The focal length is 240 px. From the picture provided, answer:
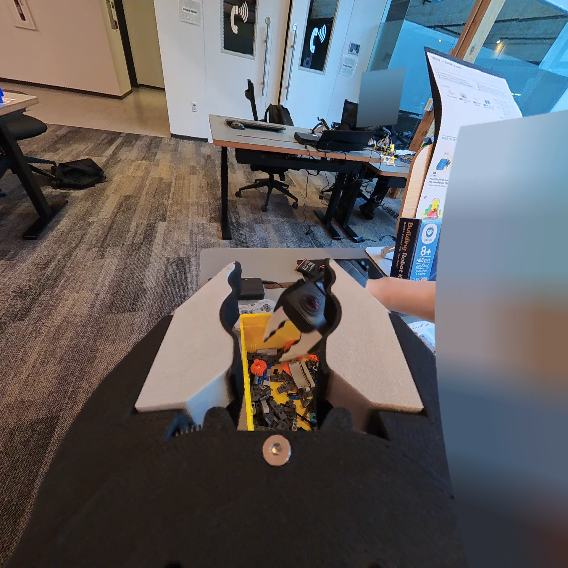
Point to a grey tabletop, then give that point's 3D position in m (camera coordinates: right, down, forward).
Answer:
(270, 256), at (-0.040, -0.080, 0.701)

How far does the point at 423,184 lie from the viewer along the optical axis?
56.8 centimetres

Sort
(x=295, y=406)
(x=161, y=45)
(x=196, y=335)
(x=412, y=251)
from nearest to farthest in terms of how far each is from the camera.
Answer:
(x=196, y=335) < (x=295, y=406) < (x=412, y=251) < (x=161, y=45)

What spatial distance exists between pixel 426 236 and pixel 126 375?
23.43 inches

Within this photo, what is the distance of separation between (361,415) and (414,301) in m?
0.386

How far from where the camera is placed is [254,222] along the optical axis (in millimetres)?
2276

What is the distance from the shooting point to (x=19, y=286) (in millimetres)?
1321

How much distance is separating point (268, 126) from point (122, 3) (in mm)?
5179

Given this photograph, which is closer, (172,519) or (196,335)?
(172,519)

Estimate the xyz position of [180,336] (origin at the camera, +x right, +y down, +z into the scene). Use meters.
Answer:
(-0.036, 0.018, 0.083)

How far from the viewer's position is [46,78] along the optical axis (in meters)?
4.578

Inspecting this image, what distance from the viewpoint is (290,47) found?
3377 millimetres

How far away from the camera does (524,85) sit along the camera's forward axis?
4190 mm

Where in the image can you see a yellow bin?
[249,332]

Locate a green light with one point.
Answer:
[246,280]

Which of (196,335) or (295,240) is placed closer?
(196,335)

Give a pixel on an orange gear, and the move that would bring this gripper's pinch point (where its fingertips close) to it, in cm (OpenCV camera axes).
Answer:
(258, 366), offset (-4.5, 16.1, 26.9)

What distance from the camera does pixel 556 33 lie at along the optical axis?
12.307ft

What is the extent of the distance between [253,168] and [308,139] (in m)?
0.806

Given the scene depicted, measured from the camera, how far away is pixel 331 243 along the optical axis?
2.239 meters

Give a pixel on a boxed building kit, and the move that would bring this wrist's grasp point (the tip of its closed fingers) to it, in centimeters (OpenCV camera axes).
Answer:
(415, 249), offset (29.0, -6.2, 37.4)

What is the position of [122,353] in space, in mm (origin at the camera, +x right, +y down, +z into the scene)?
(-774, 334, 1141)
